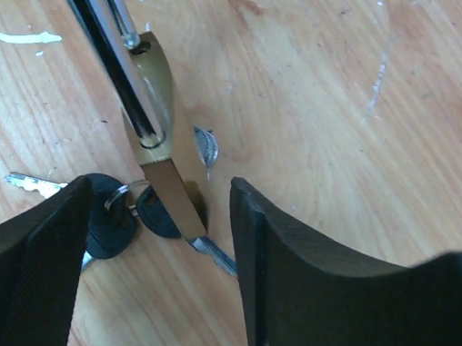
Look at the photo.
Does reaching the silver key @ (208, 246) mean moving the hand left or right?
right

